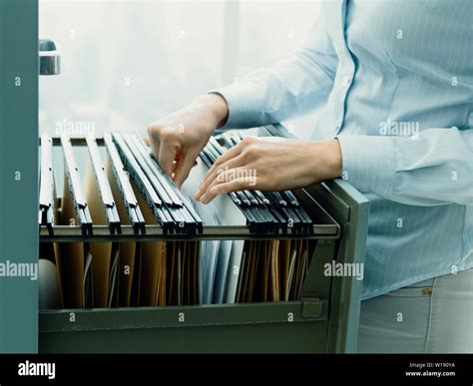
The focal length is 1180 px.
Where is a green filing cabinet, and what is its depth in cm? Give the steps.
Position in the image: (239, 319)
Opposite edges: (39, 349), (362, 262)
Size in pixels = √((362 − 39)² + (349 − 262)²) = 335 px
Actual size ≈ 48.0 cm
Distance = focal length × actual size / size in pixels = 1180 × 48.0 / 335 = 169.1 cm
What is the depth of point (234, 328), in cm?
169.7
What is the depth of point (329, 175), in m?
1.805
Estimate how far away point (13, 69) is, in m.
1.485
